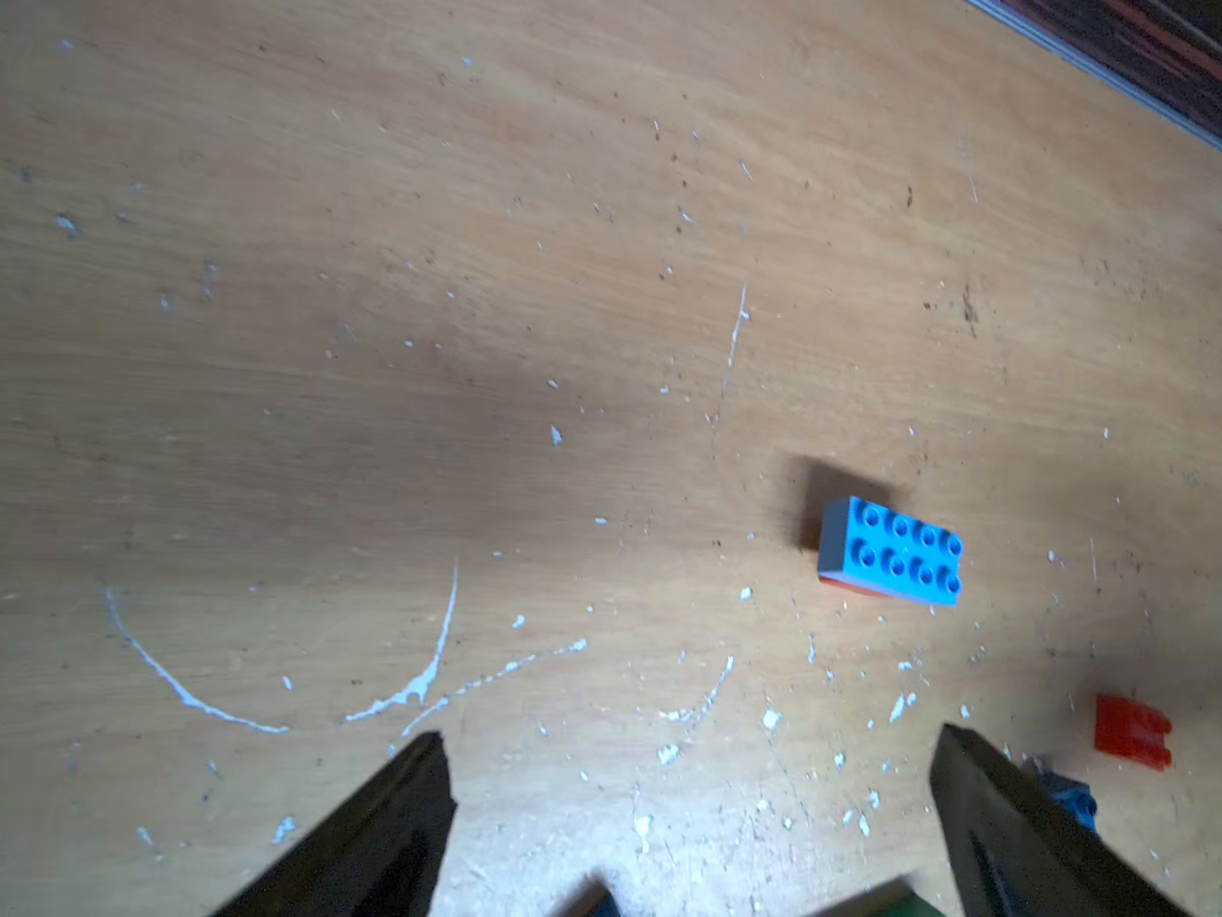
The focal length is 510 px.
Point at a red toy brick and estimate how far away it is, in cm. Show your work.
Location: (1133, 730)
Edges: (1125, 757), (1142, 704)
Size in the image = √((1142 - 1125)² + (757 - 704)²) = 56 px
Actual size ≈ 3.0 cm
Depth = focal length × actual size / size in the image = 510 × 3.0 / 56 = 27.3 cm
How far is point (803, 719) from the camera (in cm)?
24.0
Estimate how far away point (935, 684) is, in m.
0.273
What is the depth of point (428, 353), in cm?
20.4
